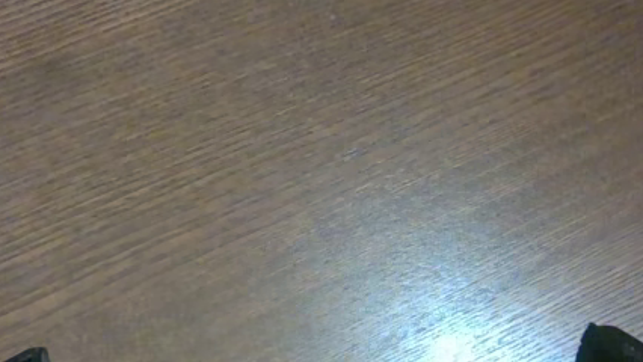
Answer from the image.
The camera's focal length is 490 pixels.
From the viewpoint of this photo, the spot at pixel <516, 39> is 25 centimeters away.
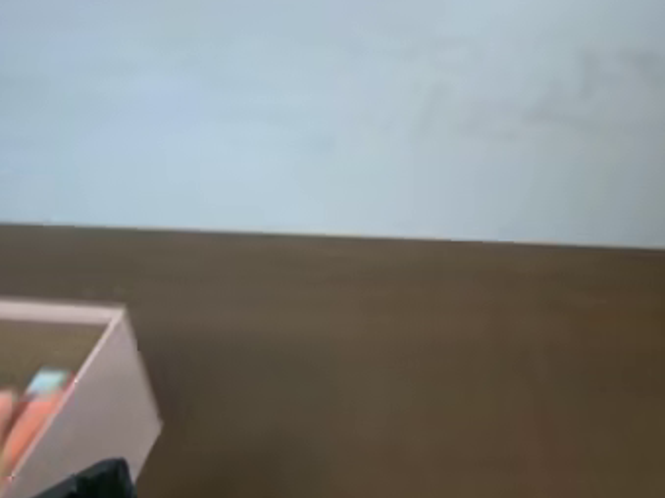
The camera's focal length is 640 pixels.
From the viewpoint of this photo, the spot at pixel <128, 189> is 64 centimeters away.
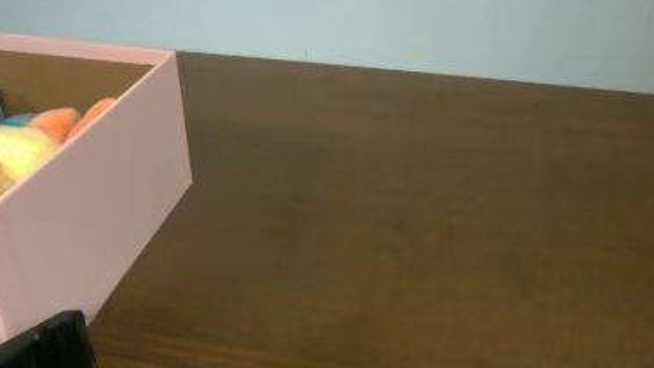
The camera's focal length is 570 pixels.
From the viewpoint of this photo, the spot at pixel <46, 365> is 9 centimeters away.
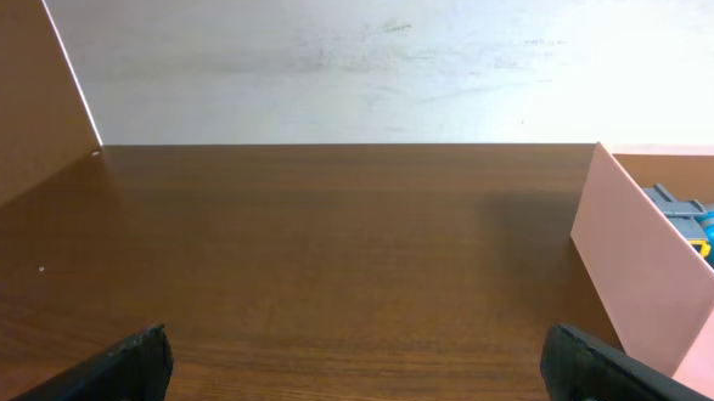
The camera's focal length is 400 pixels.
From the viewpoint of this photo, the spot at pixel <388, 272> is 36 centimeters away.
